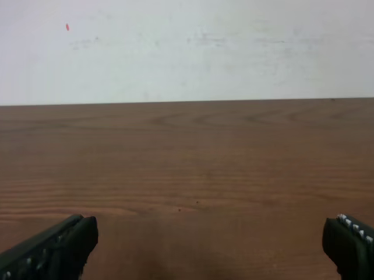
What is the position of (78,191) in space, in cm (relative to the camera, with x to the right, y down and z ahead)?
(-14.5, 7.0, 35.6)

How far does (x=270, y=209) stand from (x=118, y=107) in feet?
1.336

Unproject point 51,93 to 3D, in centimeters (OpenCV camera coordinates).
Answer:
(-29.6, -10.4, 58.9)

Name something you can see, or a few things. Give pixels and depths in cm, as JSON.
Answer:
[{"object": "white wall", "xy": [210, 46], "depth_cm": 54.5}]

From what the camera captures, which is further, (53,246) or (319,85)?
(319,85)

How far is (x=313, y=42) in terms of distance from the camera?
54.1cm

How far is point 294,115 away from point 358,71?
22.2cm

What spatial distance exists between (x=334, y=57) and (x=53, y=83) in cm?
63.8

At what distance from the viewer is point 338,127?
48.8cm

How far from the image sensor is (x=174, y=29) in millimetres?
527

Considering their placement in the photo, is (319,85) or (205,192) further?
(319,85)

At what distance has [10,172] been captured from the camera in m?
0.396

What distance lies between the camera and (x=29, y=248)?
0.234 ft

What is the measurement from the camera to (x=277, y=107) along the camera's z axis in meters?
0.571

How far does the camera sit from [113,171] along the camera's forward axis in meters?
0.391

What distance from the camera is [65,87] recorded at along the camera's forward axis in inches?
22.97

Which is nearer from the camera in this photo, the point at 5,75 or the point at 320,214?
the point at 320,214

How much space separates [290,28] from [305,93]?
163mm
